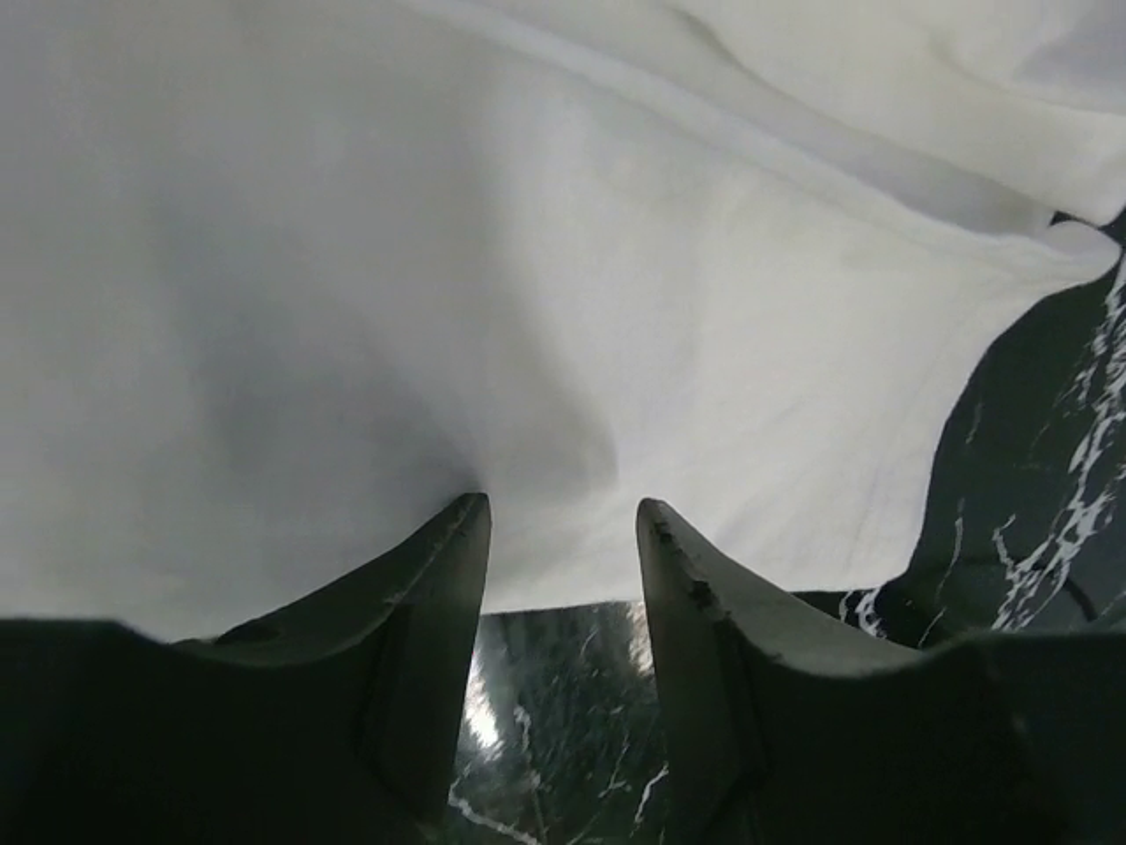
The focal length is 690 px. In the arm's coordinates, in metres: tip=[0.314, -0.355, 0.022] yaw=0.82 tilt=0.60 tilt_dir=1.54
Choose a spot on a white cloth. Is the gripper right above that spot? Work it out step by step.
White cloth: pixel (354, 264)
Spot straight below the gripper: (533, 490)
Offset right in the image ≈ -0.033 m
Offset up in the image ≈ 0.055 m
Image right, in the arm's axes = (cos(yaw), sin(yaw)) = (cos(0.82), sin(0.82)) = (0.682, 0.731)
Image up, in the arm's axes = (-sin(yaw), cos(yaw)) = (-0.731, 0.682)
Move = offset right · image right + offset up · image up = -0.033 · (0.682, 0.731) + 0.055 · (-0.731, 0.682) = (-0.063, 0.013) m
New position = tip + move = (0.314, -0.355) + (-0.063, 0.013) = (0.251, -0.342) m
Length of the move = √((-0.063)² + 0.013²) = 0.064 m
Lined up (within 0.02 m)? 0.064 ≥ 0.02, so no
